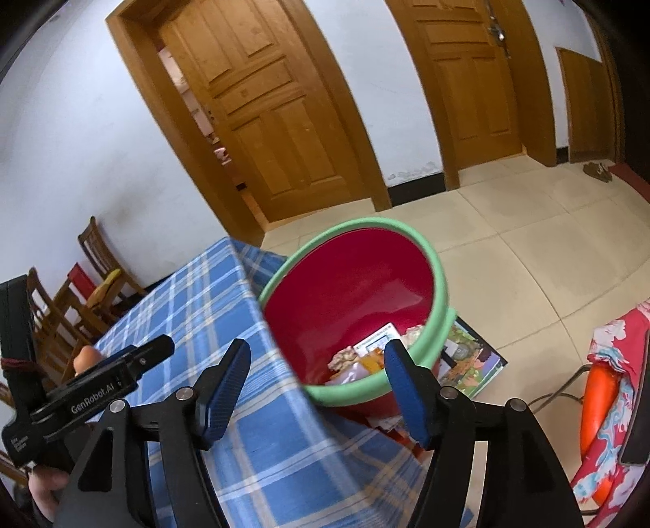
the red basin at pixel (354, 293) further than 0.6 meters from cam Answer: Nope.
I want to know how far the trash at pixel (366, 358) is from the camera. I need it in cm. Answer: Roughly 43.6 centimeters.
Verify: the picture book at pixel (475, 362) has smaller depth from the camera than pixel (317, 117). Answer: Yep.
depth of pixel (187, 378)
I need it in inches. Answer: Roughly 9.7 inches.
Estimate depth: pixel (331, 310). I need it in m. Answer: Roughly 0.442 meters.
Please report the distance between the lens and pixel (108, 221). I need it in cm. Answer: Roughly 135.3 centimeters.
